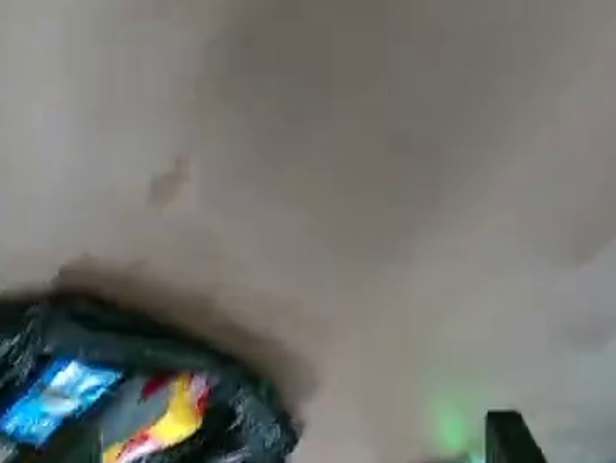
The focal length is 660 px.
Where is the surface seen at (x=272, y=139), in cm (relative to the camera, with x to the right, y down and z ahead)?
(-2.8, -7.3, 51.5)

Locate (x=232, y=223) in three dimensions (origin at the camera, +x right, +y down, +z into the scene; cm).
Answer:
(-6.6, -0.8, 57.9)

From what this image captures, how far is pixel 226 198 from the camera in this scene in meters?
0.559

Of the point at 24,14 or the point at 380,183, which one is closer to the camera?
the point at 24,14

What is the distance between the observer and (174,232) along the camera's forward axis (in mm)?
589

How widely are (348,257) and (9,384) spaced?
0.364 m

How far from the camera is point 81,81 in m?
0.482

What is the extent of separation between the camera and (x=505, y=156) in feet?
1.715

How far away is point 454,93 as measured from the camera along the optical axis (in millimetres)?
483

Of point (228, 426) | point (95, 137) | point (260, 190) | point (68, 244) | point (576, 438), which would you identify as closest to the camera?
point (95, 137)

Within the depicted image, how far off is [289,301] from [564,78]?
33.0cm

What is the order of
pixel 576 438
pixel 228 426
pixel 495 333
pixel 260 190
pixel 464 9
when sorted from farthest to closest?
pixel 576 438, pixel 228 426, pixel 495 333, pixel 260 190, pixel 464 9

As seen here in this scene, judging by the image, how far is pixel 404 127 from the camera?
505 millimetres

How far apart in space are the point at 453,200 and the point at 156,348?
31.7cm

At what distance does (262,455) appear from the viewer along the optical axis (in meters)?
0.718

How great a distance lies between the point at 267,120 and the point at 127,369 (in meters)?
0.293

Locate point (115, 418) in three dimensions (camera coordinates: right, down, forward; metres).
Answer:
(-0.180, 0.174, 0.632)

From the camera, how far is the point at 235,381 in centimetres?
69.0

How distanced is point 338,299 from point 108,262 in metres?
0.220

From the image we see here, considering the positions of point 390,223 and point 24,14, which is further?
point 390,223

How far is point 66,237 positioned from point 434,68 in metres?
0.355

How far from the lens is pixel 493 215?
1.863ft

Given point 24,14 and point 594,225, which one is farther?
point 594,225
